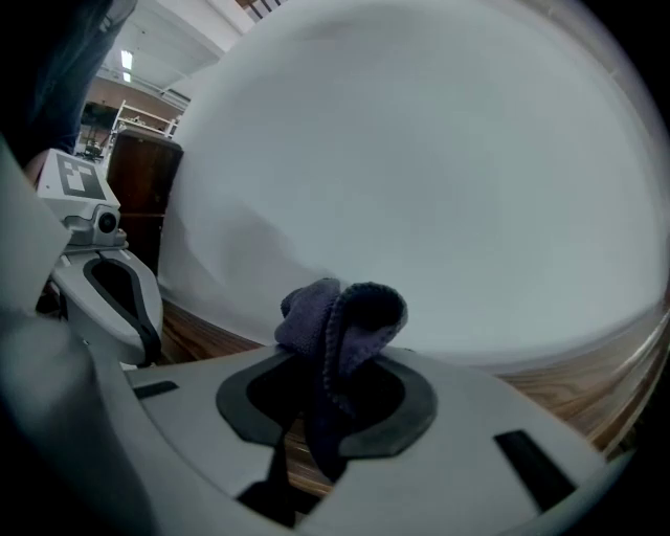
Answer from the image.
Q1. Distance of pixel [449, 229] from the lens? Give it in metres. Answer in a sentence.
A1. Pixel [449, 229] is at a depth of 0.124 m.

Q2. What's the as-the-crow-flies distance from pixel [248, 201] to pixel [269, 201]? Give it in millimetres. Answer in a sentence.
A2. The 3D distance between pixel [248, 201] and pixel [269, 201] comes to 32 mm.

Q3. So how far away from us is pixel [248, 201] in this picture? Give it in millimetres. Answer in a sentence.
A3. Relative to the camera, pixel [248, 201] sits at a depth of 170 mm.

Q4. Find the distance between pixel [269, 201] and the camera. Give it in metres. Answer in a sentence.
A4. Relative to the camera, pixel [269, 201] sits at a depth of 0.163 m.

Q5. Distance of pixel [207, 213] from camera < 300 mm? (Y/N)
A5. Y

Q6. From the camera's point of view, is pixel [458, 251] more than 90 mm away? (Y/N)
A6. Y

